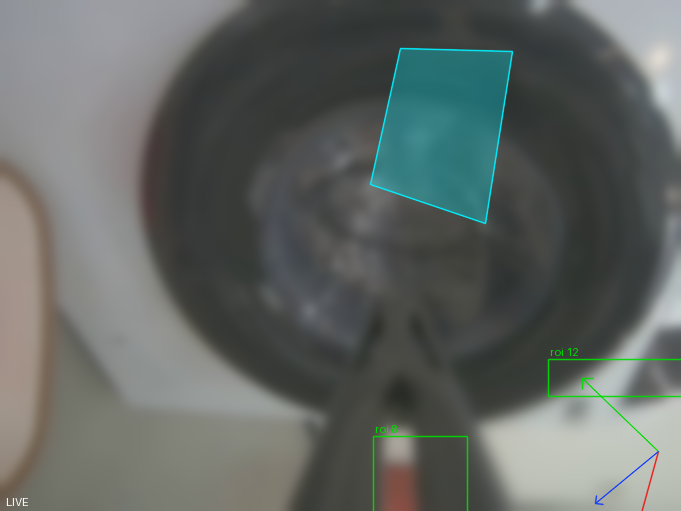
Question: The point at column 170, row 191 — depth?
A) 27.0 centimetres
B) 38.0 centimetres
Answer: B

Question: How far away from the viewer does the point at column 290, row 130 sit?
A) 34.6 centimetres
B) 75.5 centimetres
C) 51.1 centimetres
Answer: A

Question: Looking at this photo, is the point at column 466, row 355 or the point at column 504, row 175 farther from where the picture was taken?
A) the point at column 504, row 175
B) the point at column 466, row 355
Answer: B

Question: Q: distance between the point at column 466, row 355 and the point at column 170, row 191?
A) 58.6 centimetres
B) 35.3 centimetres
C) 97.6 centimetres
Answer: B

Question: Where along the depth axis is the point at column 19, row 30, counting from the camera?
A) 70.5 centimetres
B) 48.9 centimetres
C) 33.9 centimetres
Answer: C

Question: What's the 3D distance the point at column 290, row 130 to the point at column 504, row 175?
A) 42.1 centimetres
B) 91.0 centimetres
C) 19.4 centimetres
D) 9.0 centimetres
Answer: C

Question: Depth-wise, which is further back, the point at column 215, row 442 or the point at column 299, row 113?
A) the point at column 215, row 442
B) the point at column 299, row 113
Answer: A

